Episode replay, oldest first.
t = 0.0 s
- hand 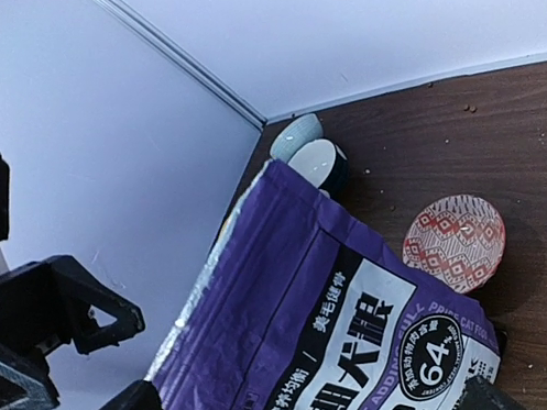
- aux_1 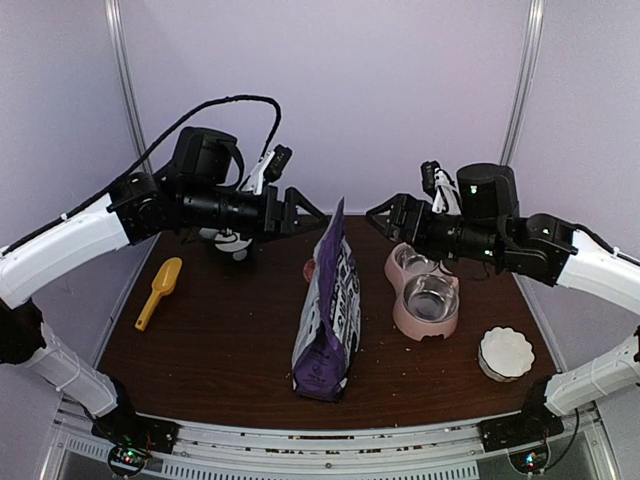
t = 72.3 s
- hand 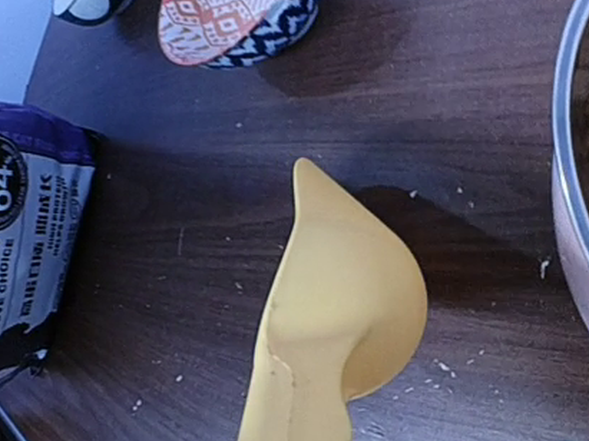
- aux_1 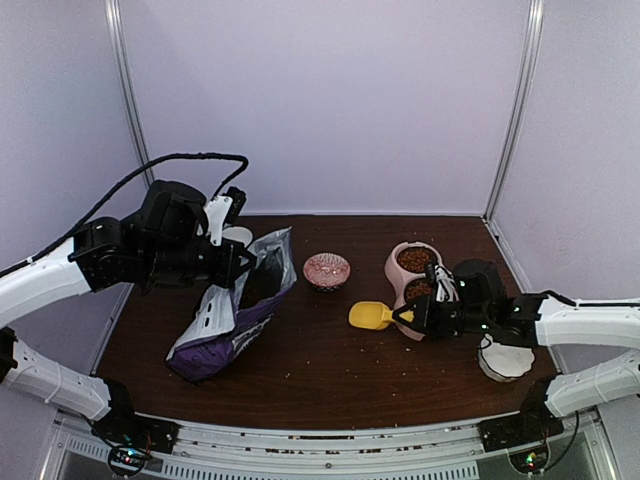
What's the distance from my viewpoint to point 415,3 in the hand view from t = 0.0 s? 18.9 inches
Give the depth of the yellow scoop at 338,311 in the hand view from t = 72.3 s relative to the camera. 4.7 inches
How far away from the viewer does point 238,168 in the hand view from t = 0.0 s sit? 36.3 inches
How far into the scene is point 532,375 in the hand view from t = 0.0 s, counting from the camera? 10.8 inches
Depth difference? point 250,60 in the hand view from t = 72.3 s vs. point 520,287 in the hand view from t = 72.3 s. 3.1 inches
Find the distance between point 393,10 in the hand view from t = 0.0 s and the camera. 20.1 inches
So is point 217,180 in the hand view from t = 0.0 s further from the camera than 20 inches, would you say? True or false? true
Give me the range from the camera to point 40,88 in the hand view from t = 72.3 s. 23.6 inches
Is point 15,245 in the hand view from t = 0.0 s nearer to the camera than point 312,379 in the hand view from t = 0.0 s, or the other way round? point 312,379 in the hand view from t = 0.0 s
